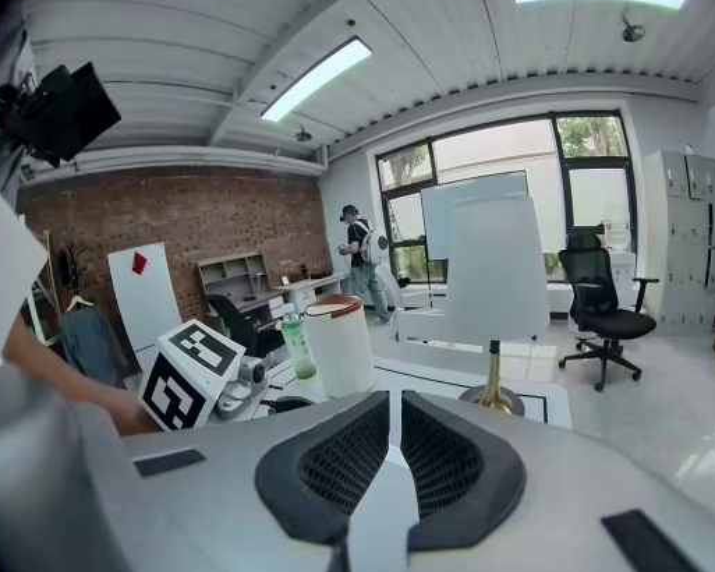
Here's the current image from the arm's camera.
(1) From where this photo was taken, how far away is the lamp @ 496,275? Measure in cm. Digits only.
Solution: 22.0
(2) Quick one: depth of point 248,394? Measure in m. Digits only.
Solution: 0.170
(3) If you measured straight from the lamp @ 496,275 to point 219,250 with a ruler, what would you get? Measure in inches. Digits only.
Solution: 122.0
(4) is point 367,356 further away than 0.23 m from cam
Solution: Yes.
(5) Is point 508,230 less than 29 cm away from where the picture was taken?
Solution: Yes.
